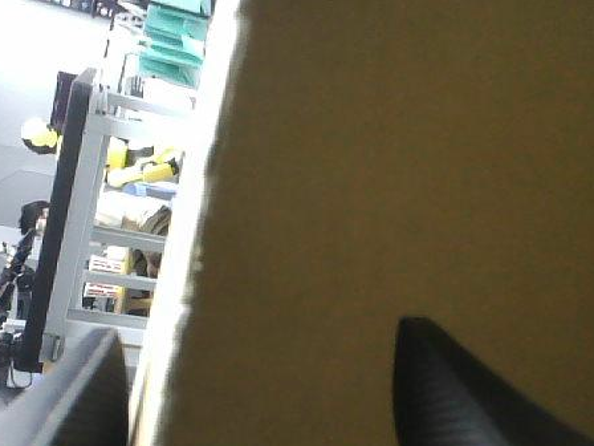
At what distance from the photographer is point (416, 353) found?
10.6 cm

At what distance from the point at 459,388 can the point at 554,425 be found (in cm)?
1.3

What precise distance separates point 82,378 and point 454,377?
53 mm

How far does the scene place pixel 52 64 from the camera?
13.758ft

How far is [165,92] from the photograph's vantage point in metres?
3.27

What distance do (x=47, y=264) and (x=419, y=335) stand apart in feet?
5.11

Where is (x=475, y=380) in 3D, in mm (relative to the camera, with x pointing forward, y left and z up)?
(95, -25, -22)

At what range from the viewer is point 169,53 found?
282.0cm

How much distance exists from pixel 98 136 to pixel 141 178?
143.0 centimetres

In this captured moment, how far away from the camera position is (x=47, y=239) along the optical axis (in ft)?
4.99

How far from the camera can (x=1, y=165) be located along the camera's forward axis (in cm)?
431.7

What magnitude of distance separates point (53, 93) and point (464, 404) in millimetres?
4559

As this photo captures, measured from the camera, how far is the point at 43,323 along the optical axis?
156.8 cm

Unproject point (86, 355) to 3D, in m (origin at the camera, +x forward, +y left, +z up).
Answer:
(0.101, 0.033, -0.021)

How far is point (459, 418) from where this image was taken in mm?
90

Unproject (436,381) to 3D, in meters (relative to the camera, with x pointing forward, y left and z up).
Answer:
(0.097, -0.020, -0.023)

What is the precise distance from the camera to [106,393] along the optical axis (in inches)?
4.01
